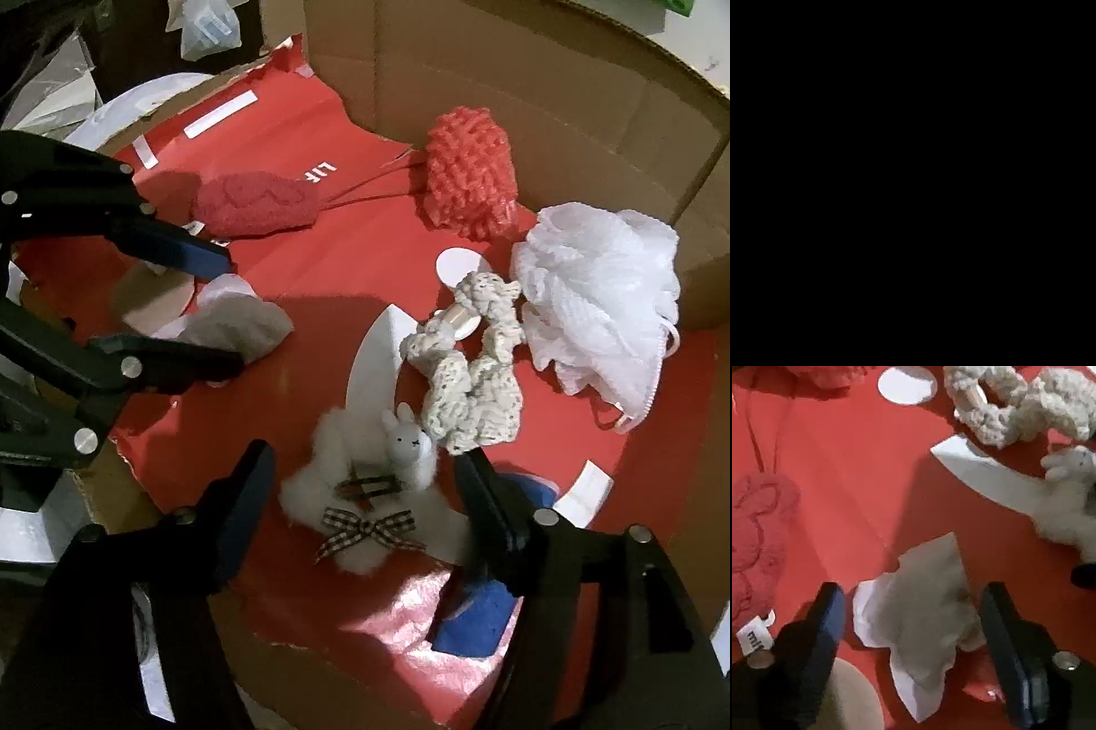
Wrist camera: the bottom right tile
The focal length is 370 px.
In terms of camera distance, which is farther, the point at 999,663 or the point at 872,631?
the point at 872,631

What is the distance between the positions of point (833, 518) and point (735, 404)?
0.322 ft

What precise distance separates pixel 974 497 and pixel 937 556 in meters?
0.04

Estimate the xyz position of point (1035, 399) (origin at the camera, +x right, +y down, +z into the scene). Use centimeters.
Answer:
(4.9, -5.8, 13.2)

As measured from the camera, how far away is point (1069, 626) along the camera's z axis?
136 millimetres

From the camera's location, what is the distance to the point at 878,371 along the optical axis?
0.18m

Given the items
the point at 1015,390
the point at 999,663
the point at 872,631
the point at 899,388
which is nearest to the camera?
the point at 999,663

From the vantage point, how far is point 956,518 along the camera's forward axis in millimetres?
153

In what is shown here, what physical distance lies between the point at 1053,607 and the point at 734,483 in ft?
0.51

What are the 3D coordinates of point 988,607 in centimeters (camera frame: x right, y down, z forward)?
(2.3, 1.8, 10.9)

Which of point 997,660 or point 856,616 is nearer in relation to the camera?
point 997,660

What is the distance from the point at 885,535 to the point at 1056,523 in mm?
71

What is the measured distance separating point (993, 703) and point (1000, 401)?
13.7cm

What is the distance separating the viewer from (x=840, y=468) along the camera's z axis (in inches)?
6.40

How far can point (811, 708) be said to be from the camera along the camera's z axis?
0.261 feet

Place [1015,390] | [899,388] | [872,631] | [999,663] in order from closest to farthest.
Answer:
[999,663] < [872,631] < [1015,390] < [899,388]

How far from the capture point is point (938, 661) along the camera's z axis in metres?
0.12

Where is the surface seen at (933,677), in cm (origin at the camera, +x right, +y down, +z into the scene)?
(0.7, 4.6, 12.2)

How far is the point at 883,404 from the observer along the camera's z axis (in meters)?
0.17

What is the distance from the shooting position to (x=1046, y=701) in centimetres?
7.3

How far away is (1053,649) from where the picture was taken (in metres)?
0.09

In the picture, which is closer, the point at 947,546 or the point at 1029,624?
the point at 1029,624

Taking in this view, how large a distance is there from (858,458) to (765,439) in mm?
52
